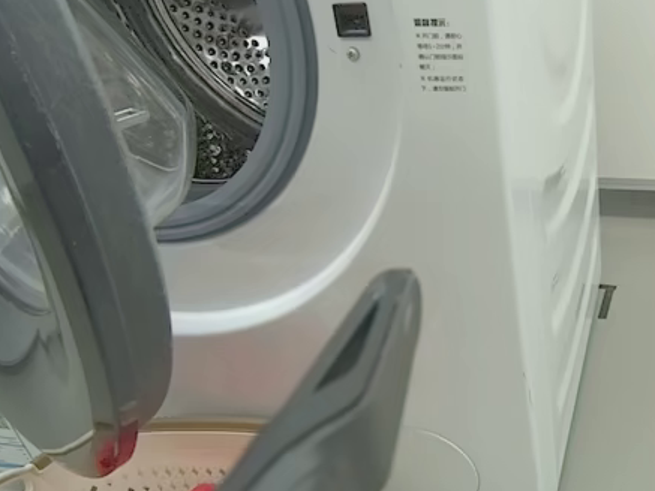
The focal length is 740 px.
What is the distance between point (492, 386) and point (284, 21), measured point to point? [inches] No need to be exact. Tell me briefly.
The Euclidean distance from point (492, 386) to point (284, 21) measures 12 in.
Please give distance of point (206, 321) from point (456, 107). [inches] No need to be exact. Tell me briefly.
The distance of point (206, 321) from point (456, 107) is about 11 in.
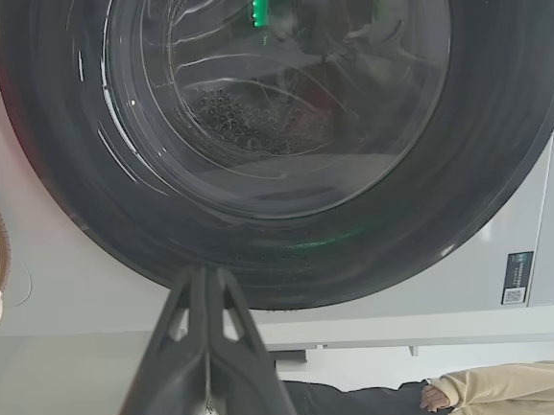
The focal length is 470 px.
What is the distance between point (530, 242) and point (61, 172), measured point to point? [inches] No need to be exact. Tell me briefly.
The Euclidean distance from point (530, 242) to point (61, 172) measures 19 in.
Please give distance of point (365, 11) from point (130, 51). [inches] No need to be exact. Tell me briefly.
The distance of point (365, 11) from point (130, 51) is about 9 in.
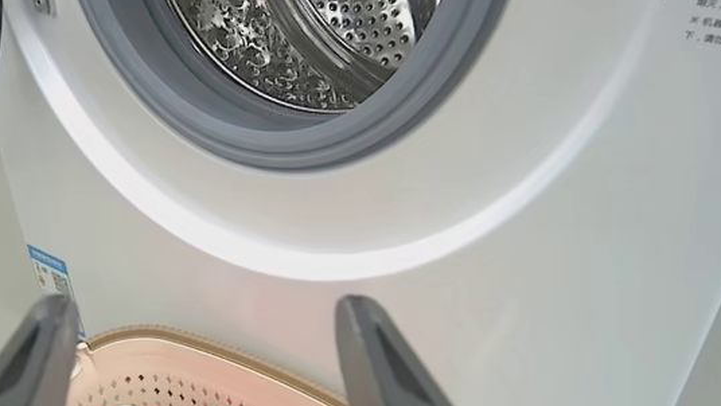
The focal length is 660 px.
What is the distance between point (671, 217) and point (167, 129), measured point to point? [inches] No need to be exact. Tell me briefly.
The Euclidean distance from point (671, 217) to point (167, 129) measures 13 in.
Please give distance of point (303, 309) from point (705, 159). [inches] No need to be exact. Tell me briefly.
The distance of point (303, 309) from point (705, 159) is about 10 in.
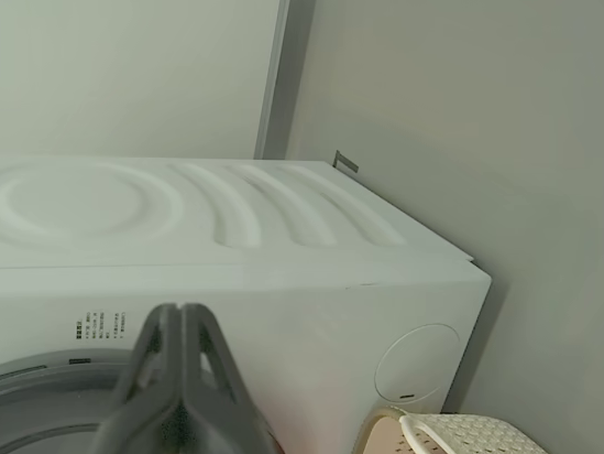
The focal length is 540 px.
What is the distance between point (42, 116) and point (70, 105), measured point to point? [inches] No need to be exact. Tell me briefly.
The Euclidean distance from point (42, 116) to point (70, 105) measures 2 in.
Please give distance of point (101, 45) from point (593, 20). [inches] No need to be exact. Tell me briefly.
The distance of point (101, 45) from point (593, 20) is about 29 in.
